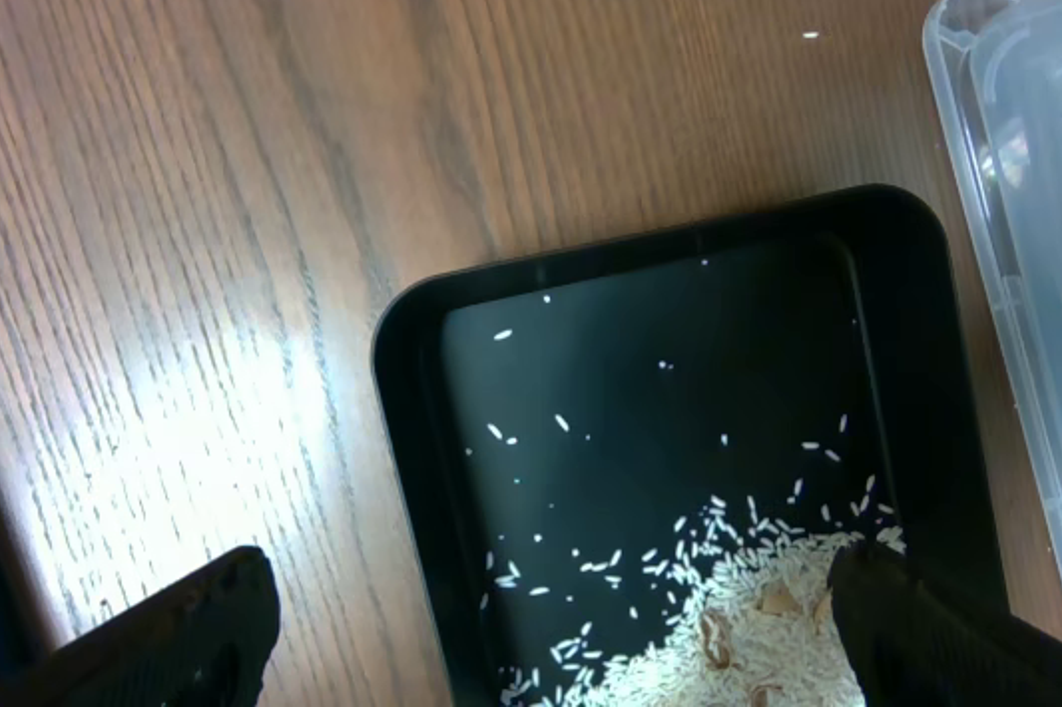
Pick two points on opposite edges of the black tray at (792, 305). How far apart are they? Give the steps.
Actual size ≈ 19.0 cm
Edge pixels: (405, 495), (969, 391)
Apparent size = √((969 - 405)² + (495 - 391)²) = 574 px
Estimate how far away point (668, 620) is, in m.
0.247
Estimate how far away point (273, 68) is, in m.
0.228
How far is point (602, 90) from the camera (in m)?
0.239
